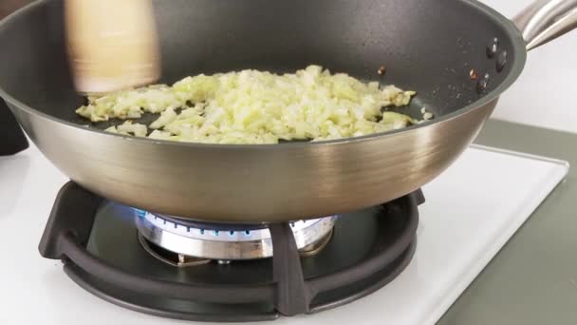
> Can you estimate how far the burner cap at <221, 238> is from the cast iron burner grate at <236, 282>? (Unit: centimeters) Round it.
3 centimeters
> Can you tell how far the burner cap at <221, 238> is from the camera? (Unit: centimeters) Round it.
75 centimeters
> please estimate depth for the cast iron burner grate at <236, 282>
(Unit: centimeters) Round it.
76 centimeters
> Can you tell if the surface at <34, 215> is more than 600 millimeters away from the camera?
Yes
